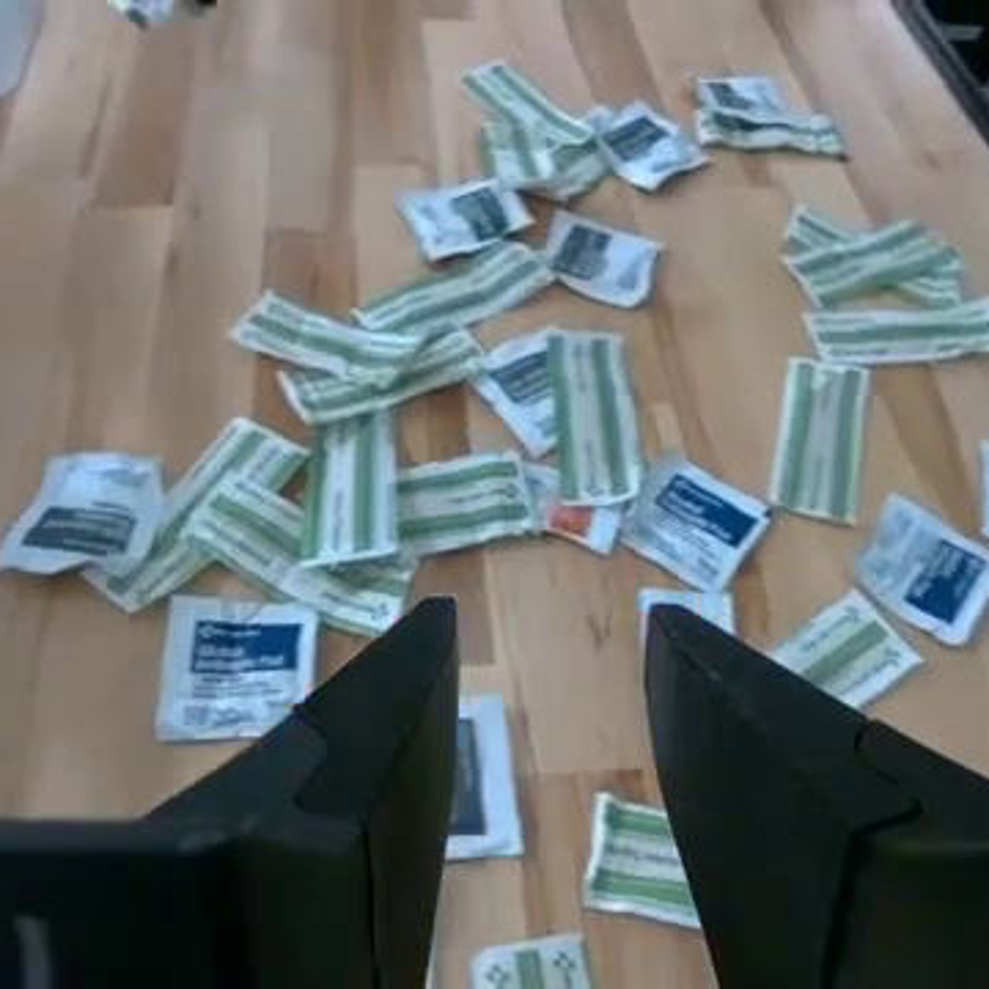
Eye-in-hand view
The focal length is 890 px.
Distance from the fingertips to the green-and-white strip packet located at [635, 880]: 7in.
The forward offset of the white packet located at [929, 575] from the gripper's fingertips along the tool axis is 8in.
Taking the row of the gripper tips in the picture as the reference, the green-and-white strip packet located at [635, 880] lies below it.
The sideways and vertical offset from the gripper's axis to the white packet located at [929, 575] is 6in right and 3in down.
